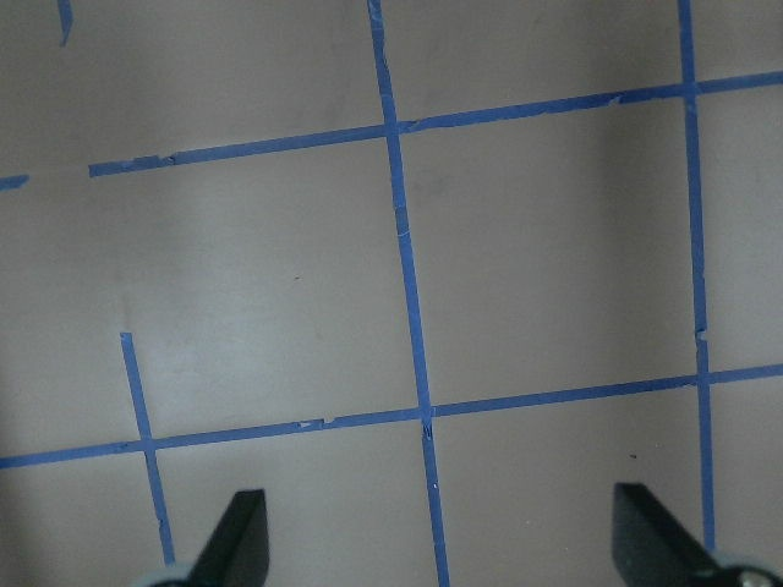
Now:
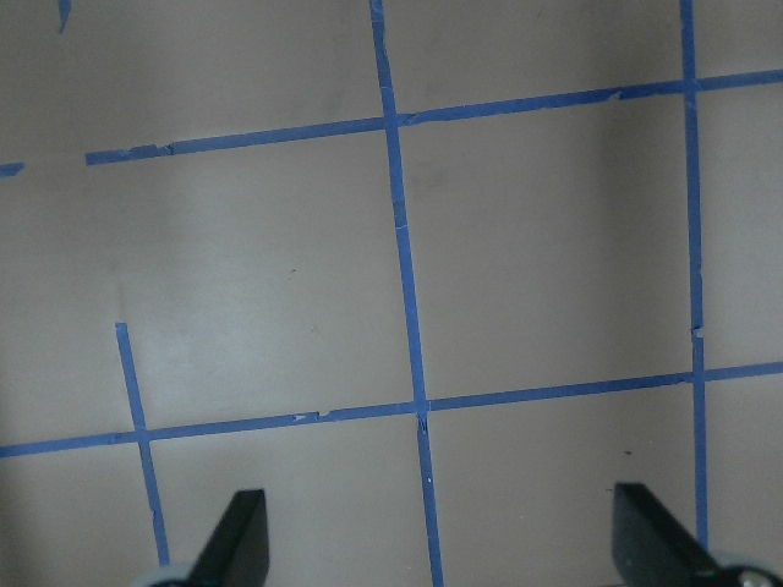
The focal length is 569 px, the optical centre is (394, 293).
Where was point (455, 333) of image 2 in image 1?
[459, 338]
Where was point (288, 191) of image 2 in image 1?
[290, 199]
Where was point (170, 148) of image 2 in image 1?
[172, 159]
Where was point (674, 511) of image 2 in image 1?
[681, 515]
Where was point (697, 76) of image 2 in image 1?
[697, 79]
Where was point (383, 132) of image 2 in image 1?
[384, 140]
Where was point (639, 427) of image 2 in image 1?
[644, 430]
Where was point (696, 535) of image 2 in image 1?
[701, 536]
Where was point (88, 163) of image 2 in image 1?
[92, 174]
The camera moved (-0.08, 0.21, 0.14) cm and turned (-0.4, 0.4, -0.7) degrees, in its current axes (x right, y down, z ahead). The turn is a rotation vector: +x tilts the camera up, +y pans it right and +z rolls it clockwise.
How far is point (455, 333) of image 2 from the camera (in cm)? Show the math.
In image 1: (459, 338)
Lens distortion: small
Corrected for the turn = (459, 338) rotated by (0.4, -0.4, 0.7) degrees = (454, 335)
Shift in y = 335 - 333 = 2 px, too small to triangulate
Depth ≈ 48.3 cm
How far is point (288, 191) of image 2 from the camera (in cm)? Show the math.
In image 1: (290, 199)
Lens distortion: small
Corrected for the turn = (290, 199) rotated by (0.4, -0.4, 0.7) degrees = (287, 193)
Shift in y = 193 - 191 = 2 px, too small to triangulate
Depth ≈ 46.5 cm
